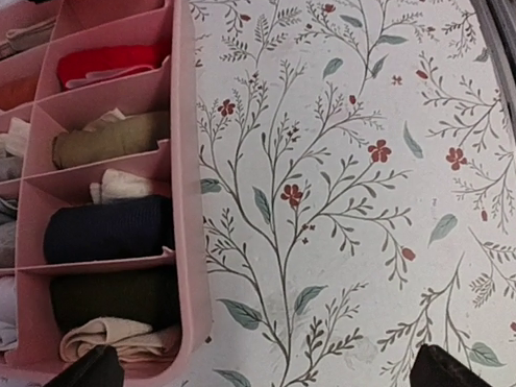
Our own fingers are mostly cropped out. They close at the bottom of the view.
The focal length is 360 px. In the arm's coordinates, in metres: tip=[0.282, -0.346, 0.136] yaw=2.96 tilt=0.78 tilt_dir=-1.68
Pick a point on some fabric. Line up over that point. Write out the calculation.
Fabric: at (128, 228)
Going straight down, the gripper lands at: (280, 335)
Gap right in the picture ~ -0.083 m
Gap up in the picture ~ 0.059 m
Picture right, in the arm's axes = (cos(yaw), sin(yaw)) = (cos(2.96), sin(2.96)) = (-0.984, 0.181)
Picture up, in the arm's axes = (-sin(yaw), cos(yaw)) = (-0.181, -0.984)
Move = gap right * picture right + gap up * picture up = -0.083 * (-0.984, 0.181) + 0.059 * (-0.181, -0.984) = (0.071, -0.073) m
Goal = tip + move = (0.282, -0.346) + (0.071, -0.073) = (0.353, -0.419) m
Length of the move = sqrt(0.071**2 + (-0.073)**2) = 0.102 m
Lined up to begin with (within 0.02 m)? 0.102 >= 0.02, so no
